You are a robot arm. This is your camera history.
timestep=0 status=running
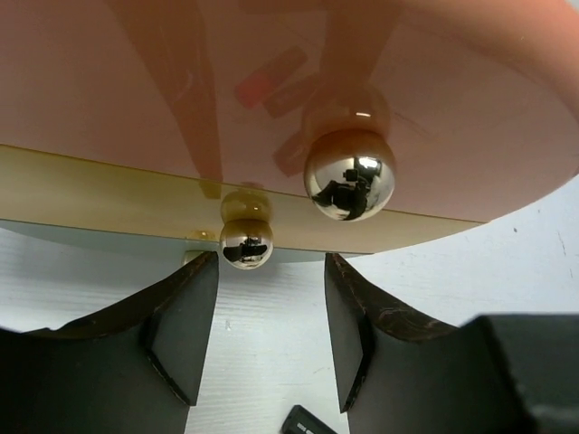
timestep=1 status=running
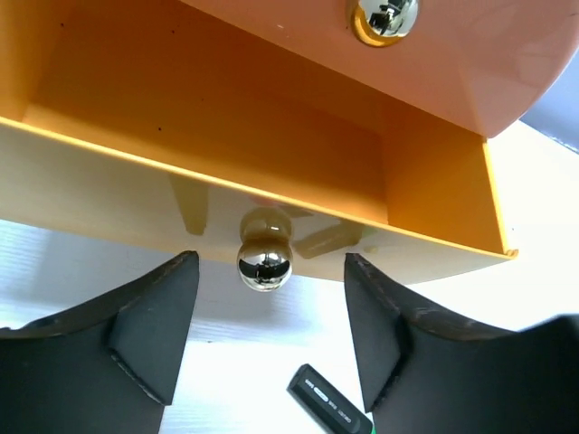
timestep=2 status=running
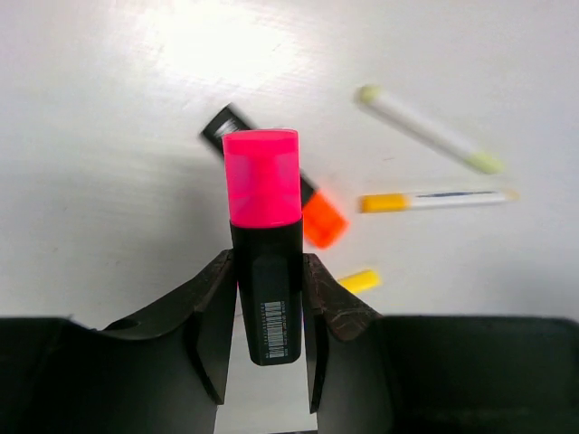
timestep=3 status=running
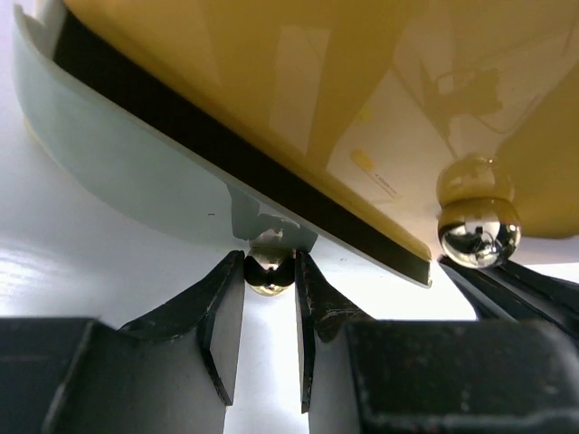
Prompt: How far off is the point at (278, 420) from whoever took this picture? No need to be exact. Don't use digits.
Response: Twenty-four centimetres.

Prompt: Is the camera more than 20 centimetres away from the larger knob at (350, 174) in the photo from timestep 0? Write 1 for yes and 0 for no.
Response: 0

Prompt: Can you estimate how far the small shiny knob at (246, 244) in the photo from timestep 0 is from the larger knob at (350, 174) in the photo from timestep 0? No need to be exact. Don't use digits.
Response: Seven centimetres.

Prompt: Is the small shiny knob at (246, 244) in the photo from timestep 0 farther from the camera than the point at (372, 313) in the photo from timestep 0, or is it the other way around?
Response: The small shiny knob at (246, 244) in the photo from timestep 0.

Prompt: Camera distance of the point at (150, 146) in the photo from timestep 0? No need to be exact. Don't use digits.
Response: Nine centimetres.

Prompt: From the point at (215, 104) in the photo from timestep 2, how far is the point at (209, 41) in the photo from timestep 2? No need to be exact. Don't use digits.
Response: Three centimetres.

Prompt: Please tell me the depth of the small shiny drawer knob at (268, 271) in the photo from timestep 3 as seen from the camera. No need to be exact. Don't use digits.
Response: Fourteen centimetres.

